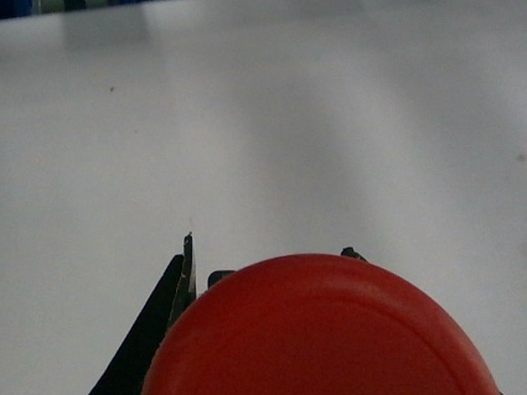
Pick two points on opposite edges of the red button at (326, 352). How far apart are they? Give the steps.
True size ≈ 4.0 cm
Endpoints: (156, 352), (478, 352)
Size in pixels = 478 - 156 = 322 px
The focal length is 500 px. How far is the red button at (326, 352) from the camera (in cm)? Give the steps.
Distance from the camera = focal length * true size / size in pixels = 500 * 4.0 / 322 = 6.2 cm
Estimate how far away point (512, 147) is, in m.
0.31
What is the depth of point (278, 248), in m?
0.26
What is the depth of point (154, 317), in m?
0.08
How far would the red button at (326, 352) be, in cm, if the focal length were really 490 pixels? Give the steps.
Distance from the camera = focal length * true size / size in pixels = 490 * 4.0 / 322 = 6.1 cm
